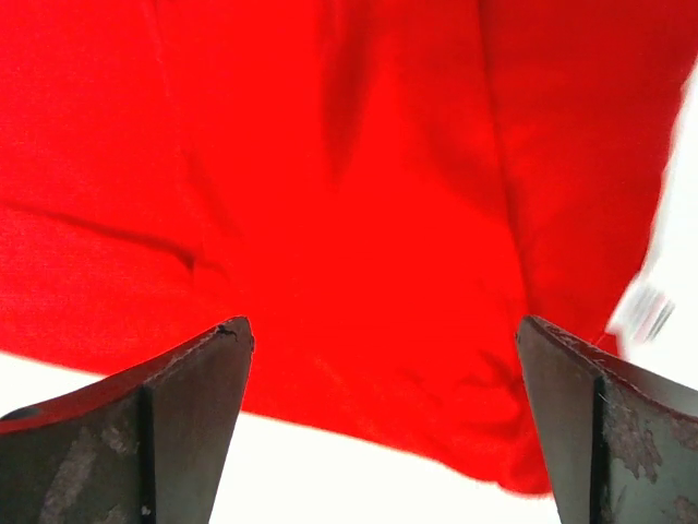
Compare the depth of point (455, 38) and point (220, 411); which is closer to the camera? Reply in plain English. Point (220, 411) is closer.
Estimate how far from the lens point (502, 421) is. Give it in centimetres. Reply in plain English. Around 25.9 cm.
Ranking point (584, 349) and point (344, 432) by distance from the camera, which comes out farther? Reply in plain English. Point (344, 432), I'd say.
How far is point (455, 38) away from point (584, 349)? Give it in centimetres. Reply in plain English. Approximately 14.2 cm.
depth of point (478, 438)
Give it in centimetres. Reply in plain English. 27.0 cm from the camera.
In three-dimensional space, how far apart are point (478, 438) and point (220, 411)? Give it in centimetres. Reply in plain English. Roughly 19.4 cm in a straight line.
